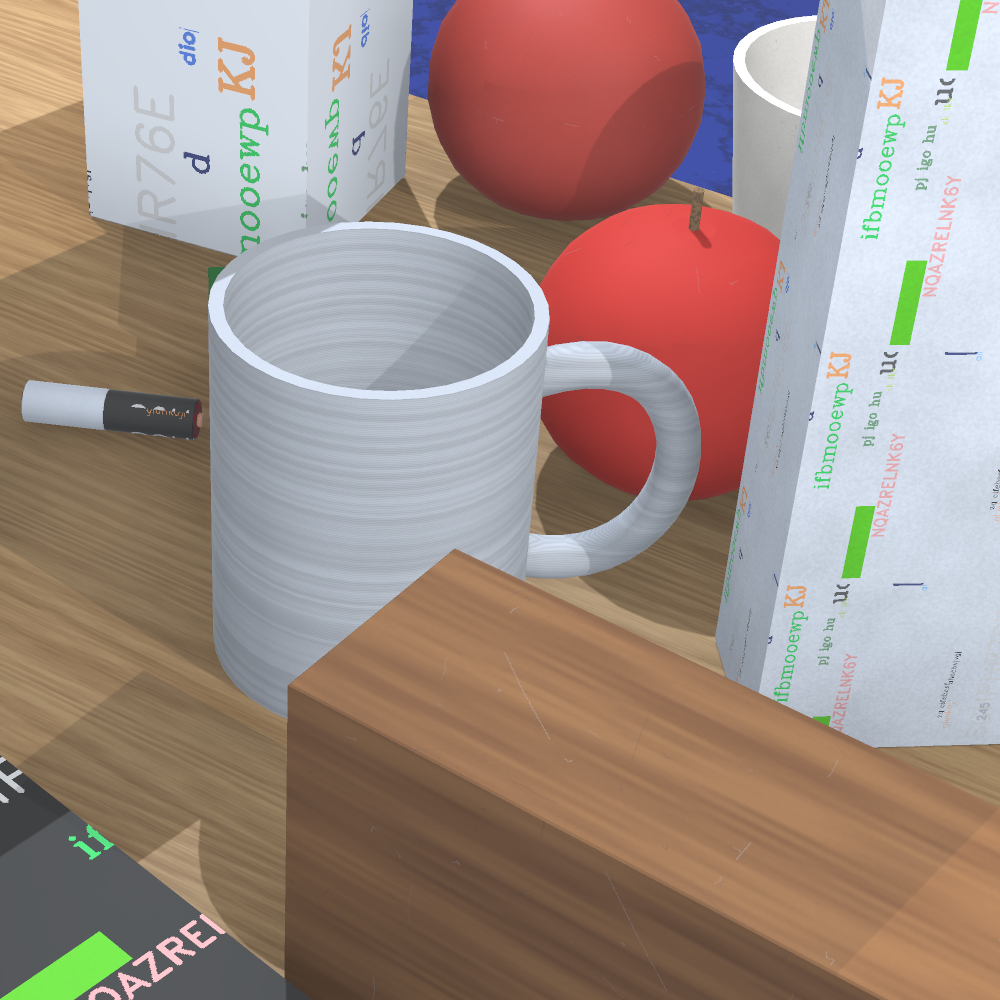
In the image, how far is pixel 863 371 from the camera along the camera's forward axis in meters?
0.405

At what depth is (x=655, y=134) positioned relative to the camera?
609 mm

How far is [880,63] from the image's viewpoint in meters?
0.367

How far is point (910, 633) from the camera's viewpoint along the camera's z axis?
44.6cm

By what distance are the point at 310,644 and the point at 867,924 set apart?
161 millimetres

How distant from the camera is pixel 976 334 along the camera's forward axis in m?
0.403

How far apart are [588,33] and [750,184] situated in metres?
0.077

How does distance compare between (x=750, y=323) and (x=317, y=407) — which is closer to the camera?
(x=317, y=407)

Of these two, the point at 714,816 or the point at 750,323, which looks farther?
the point at 750,323

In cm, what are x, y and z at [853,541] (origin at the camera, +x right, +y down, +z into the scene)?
(7.1, 0.8, 43.0)

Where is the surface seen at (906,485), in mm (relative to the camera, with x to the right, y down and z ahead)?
(80, -3, 423)

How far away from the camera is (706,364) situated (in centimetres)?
49.0

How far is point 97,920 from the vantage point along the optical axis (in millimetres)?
392

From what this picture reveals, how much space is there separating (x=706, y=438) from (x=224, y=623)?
120 millimetres

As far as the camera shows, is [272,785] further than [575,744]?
Yes

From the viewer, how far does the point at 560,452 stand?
54.9 centimetres

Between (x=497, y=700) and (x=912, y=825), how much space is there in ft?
0.230

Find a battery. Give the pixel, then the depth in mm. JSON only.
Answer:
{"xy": [111, 410], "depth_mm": 536}
